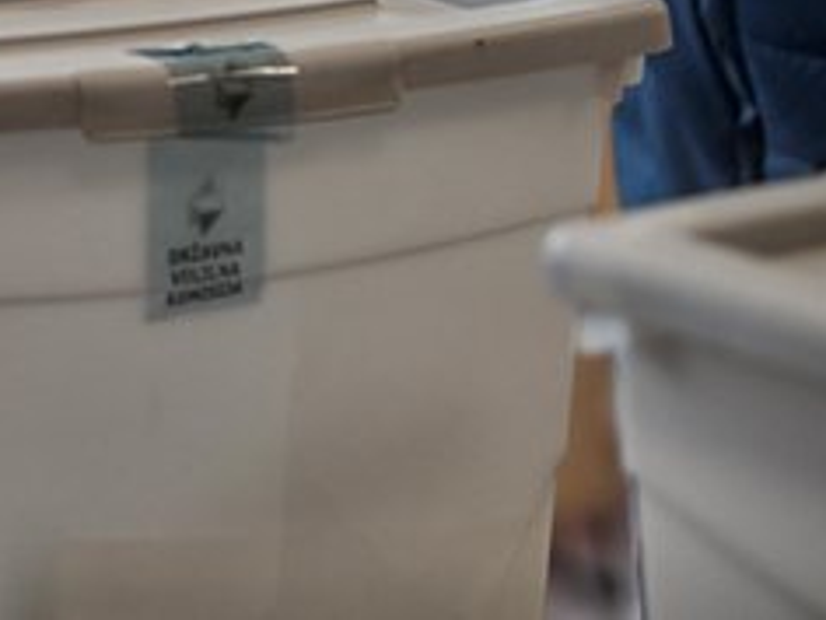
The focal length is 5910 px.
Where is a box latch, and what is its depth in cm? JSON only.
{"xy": [229, 85], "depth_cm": 217.8}
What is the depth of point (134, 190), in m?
2.19
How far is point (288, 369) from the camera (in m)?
2.24
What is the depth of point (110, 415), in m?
2.21
